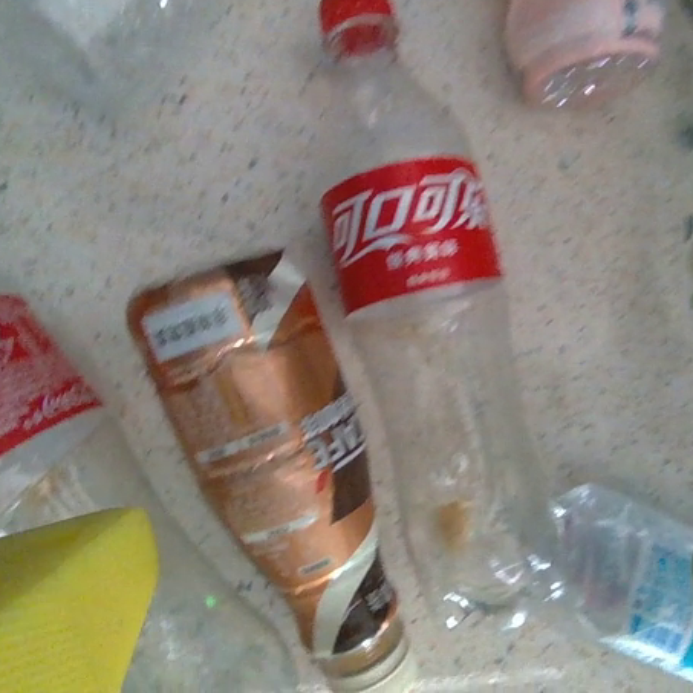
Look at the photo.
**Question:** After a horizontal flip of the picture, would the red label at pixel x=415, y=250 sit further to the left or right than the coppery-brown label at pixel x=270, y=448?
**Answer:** left

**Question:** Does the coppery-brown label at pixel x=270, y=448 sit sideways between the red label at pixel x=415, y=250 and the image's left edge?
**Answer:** yes

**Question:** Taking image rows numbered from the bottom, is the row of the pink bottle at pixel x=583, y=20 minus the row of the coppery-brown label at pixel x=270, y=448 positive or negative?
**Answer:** positive

